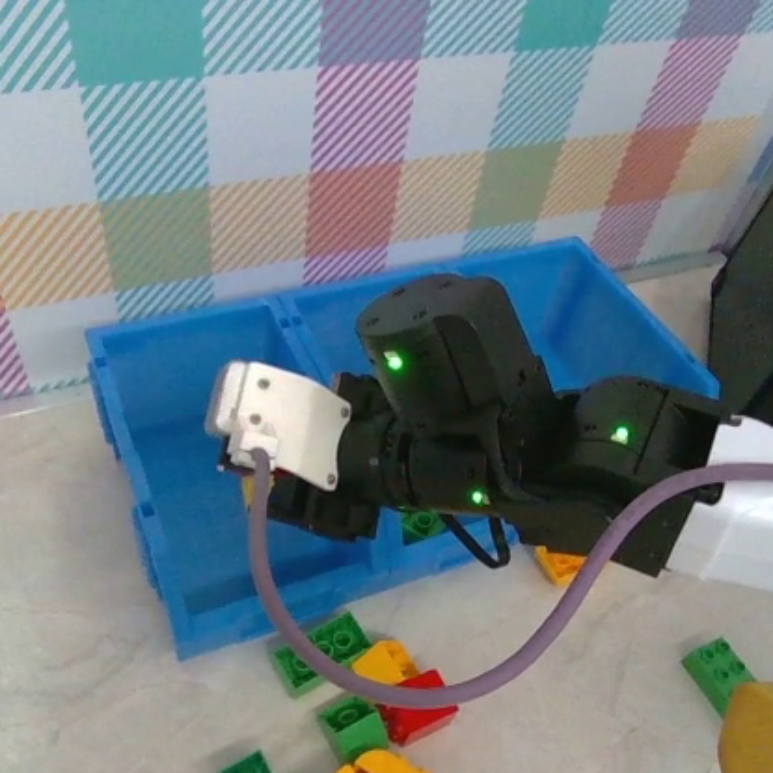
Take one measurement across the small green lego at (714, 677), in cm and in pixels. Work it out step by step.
True size ~ 3.4 cm
Endpoints: (701, 688), (738, 659)
Apparent size = sqrt((738 - 701)**2 + (688 - 659)**2) = 47 px
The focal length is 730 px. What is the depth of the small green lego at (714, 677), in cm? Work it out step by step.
Depth = focal length * true size / apparent size = 730 * 3.4 / 47 = 52.8 cm
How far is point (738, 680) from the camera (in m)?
0.527
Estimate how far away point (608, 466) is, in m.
0.311
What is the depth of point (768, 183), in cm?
87.7
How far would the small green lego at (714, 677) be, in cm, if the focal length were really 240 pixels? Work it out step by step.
Depth = focal length * true size / apparent size = 240 * 3.4 / 47 = 17.4 cm
